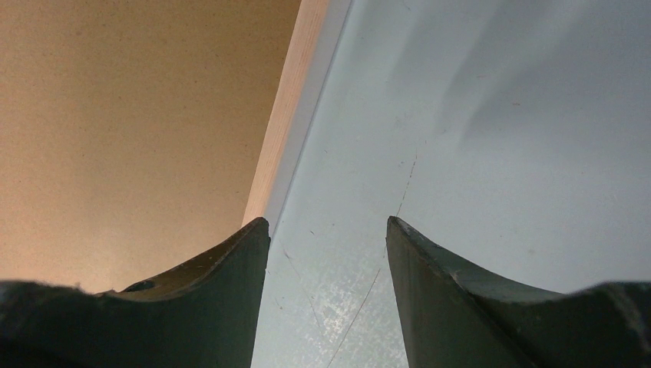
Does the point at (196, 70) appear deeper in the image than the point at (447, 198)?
Yes.

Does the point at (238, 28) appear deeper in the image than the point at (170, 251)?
No.

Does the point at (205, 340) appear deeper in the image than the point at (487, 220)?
No.

